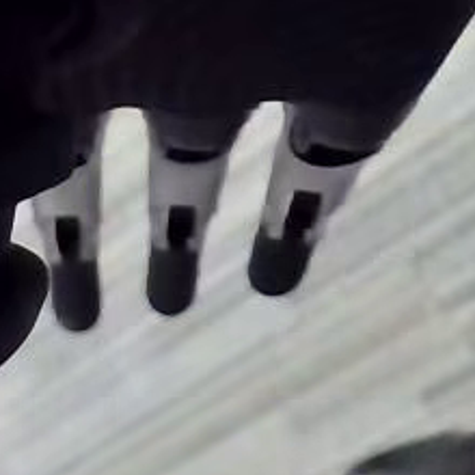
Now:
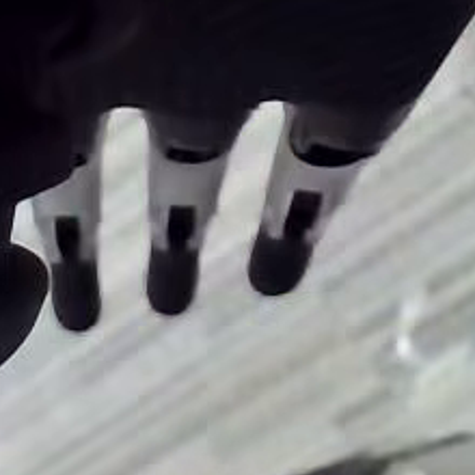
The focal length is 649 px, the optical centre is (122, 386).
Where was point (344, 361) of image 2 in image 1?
[433, 334]
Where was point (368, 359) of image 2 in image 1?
[459, 332]
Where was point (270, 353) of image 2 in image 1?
[353, 325]
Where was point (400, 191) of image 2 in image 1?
out of view
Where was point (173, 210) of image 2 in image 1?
on the gripper
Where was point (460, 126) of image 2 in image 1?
out of view
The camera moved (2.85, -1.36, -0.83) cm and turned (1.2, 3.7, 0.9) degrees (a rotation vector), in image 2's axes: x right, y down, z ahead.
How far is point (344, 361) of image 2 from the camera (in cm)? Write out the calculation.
Match in image 1: (433, 334)
Lens distortion: small
With the camera's turn undone = (433, 334) rotated by (-1.2, -3.7, -0.9) degrees = (382, 345)
Parallax in x = 382 - 344 = 38 px
Pixels from centre = 382 - 122 = 260 px
Depth = (focal length * move right - pixels from centre * move ahead) / parallax = (649 * 2.85 - 260 * (-0.83)) / 38 = (1849.65 - (-215.8)) / 38 = 2065.45 / 38 = 54.4 cm
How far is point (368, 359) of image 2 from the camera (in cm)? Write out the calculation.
Match in image 1: (459, 332)
Lens distortion: small
With the camera's turn undone = (459, 332) rotated by (-1.2, -3.7, -0.9) degrees = (406, 342)
Parallax in x = 406 - 368 = 38 px
Pixels from centre = 406 - 122 = 284 px
Depth = (focal length * move right - pixels from centre * move ahead) / parallax = (649 * 2.85 - 284 * (-0.83)) / 38 = (1849.65 - (-235.72)) / 38 = 2085.37 / 38 = 54.9 cm
